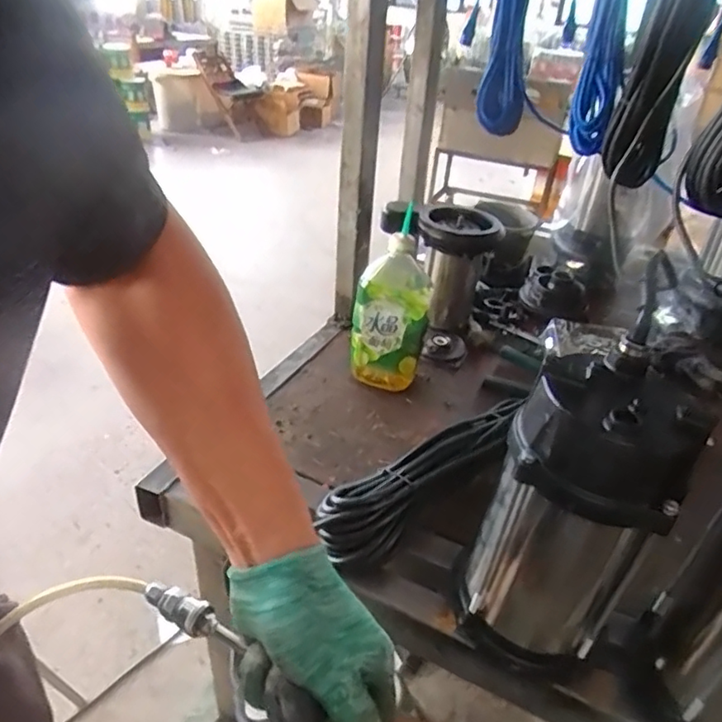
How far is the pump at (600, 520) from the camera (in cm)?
45.0
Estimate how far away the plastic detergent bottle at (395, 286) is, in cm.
78.8
